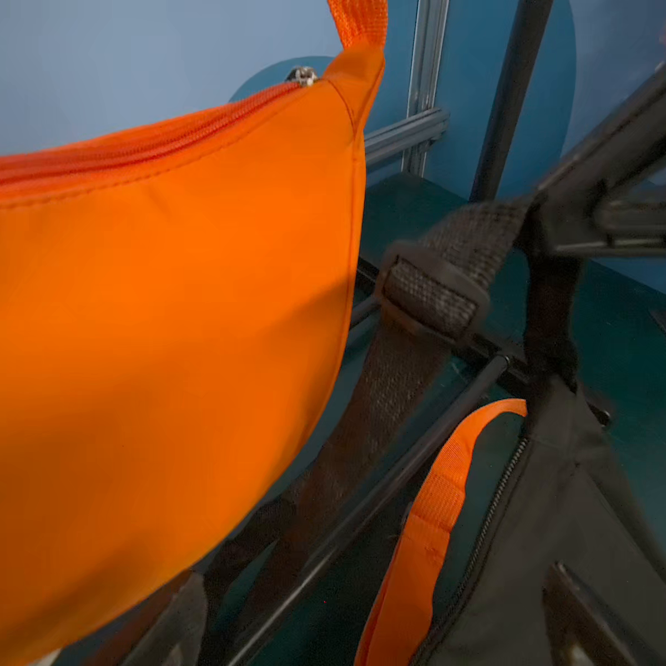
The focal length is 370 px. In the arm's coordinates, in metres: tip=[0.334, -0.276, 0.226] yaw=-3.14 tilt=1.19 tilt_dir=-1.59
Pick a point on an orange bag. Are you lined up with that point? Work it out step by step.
Orange bag: at (100, 297)
Where the gripper would land if lowered straight down: (358, 660)
Gap right in the picture ≈ -0.079 m
Gap up in the picture ≈ 0.057 m
Picture right, in the arm's axes = (cos(yaw), sin(yaw)) = (cos(-3.14), sin(-3.14)) = (-1.000, -0.002)
Picture up, in the arm's axes = (-sin(yaw), cos(yaw)) = (0.002, -1.000)
Move = gap right × picture right + gap up × picture up = -0.079 × (-1.000, -0.002) + 0.057 × (0.002, -1.000) = (0.079, -0.057) m
Target = tip + move = (0.334, -0.276) + (0.079, -0.057) = (0.413, -0.333) m
Distance to move = √(0.079² + (-0.057)²) = 0.097 m
Lined up (within 0.02 m)? 0.097 ≥ 0.02, so no
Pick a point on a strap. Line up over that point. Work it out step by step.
Strap: at (399, 618)
Where the gripper would land if lowered straight down: (358, 660)
Gap right in the picture ≈ 0.029 m
Gap up in the picture ≈ 0.023 m
Picture right, in the arm's axes = (cos(yaw), sin(yaw)) = (cos(-3.14), sin(-3.14)) = (-1.000, -0.002)
Picture up, in the arm's axes = (-sin(yaw), cos(yaw)) = (0.002, -1.000)
Move = gap right × picture right + gap up × picture up = 0.029 × (-1.000, -0.002) + 0.023 × (0.002, -1.000) = (-0.029, -0.023) m
Target = tip + move = (0.334, -0.276) + (-0.029, -0.023) = (0.305, -0.299) m
Distance to move = √((-0.029)² + (-0.023)²) = 0.037 m
Already lined up (within 0.02 m)? 0.037 ≥ 0.02, so no
